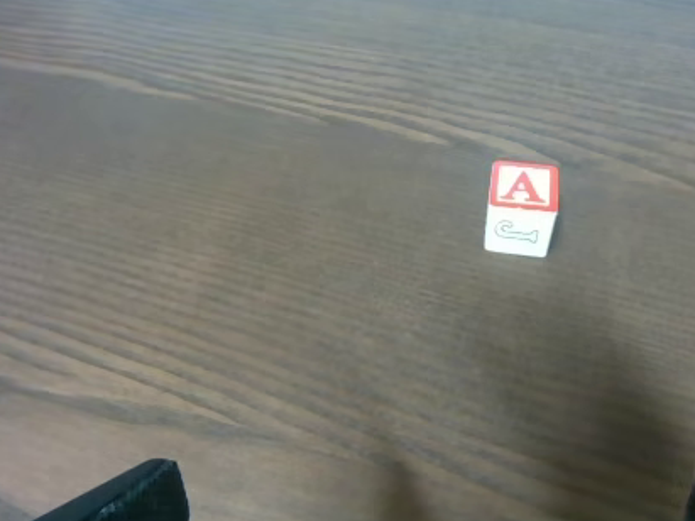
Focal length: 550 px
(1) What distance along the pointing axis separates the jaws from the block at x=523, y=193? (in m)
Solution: Close to 0.164 meters.
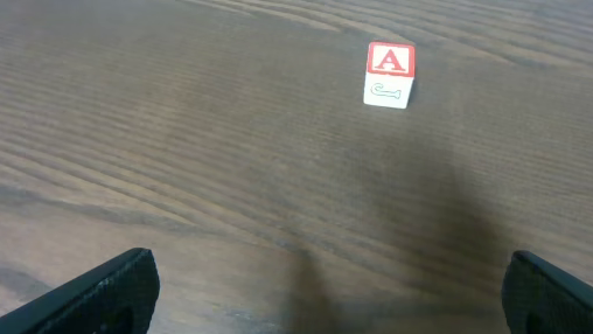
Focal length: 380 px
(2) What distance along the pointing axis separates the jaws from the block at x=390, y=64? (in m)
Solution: Close to 0.164 meters.
